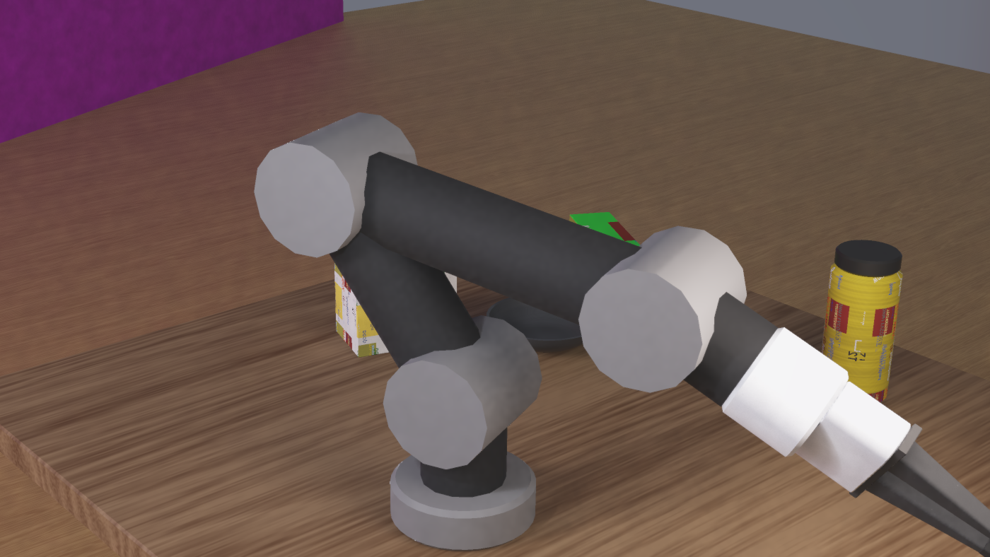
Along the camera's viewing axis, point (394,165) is 105 centimetres out.
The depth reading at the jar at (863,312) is 128 centimetres.
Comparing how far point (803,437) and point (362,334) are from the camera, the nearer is point (803,437).
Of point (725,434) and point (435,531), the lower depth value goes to point (435,531).
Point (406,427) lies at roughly 107 centimetres from the camera.
